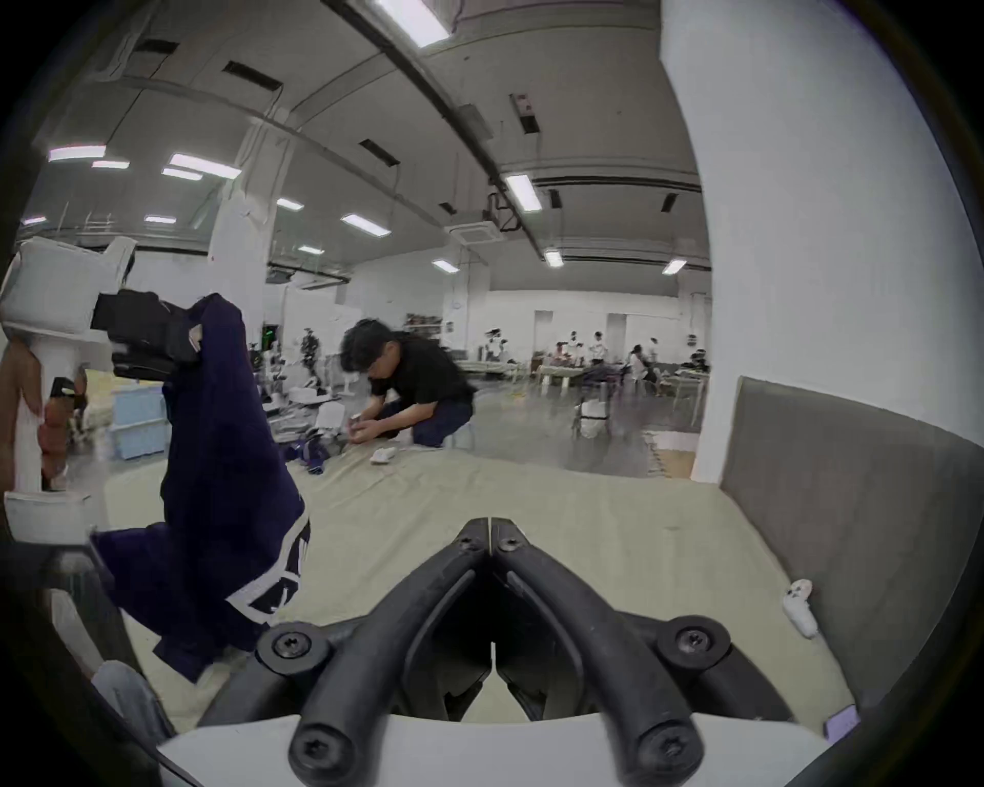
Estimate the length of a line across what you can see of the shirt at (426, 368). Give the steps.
Actual size ≈ 29.8 cm
Edges: (419, 403), (432, 341)
Apparent size = √((432 − 419)² + (403 − 341)²) = 63 px
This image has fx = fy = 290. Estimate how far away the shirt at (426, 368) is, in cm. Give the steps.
Distance from the camera = focal length × actual size / apparent size = 290 × 29.8 / 63 = 137.2 cm
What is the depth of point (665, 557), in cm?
48.5
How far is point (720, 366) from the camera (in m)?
1.053
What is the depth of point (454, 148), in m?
4.708
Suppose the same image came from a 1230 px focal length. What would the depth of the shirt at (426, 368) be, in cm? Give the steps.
Distance from the camera = focal length × actual size / apparent size = 1230 × 29.8 / 63 = 581.8 cm
